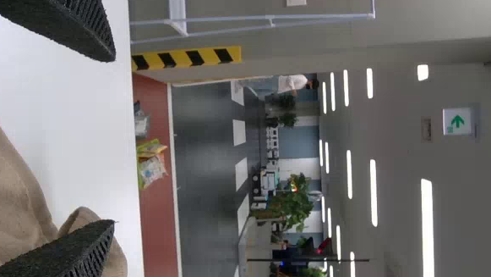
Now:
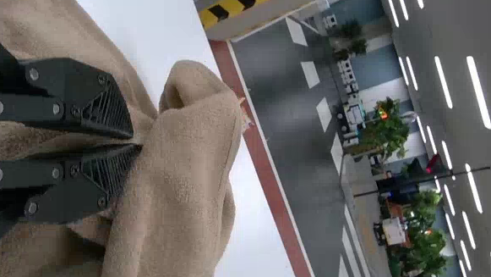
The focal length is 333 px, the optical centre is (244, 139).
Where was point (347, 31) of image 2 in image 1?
[283, 102]
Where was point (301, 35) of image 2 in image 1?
[240, 94]
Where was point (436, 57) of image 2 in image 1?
[348, 151]
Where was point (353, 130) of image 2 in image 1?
[264, 195]
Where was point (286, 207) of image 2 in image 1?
[176, 261]
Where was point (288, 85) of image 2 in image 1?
[215, 137]
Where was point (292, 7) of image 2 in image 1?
[236, 76]
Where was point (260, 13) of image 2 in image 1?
[206, 72]
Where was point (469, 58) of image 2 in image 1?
[372, 162]
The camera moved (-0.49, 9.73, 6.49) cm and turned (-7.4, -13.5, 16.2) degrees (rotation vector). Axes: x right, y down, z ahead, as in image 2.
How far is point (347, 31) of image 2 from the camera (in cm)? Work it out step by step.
Same point in image 1: (283, 102)
Lens distortion: small
Without the rotation = (283, 102) rotated by (7.4, 13.5, -16.2) degrees = (348, 33)
Parallax in y = 33 − 31 = 2 px, too small to triangulate
Depth by eye ≈ 1301.1 cm
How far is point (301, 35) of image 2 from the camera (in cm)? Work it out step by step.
Same point in image 1: (240, 94)
Lens distortion: small
Without the rotation = (240, 94) rotated by (7.4, 13.5, -16.2) degrees = (300, 40)
Parallax in y = 40 − 35 = 5 px, too small to triangulate
Depth by eye ≈ 768.4 cm
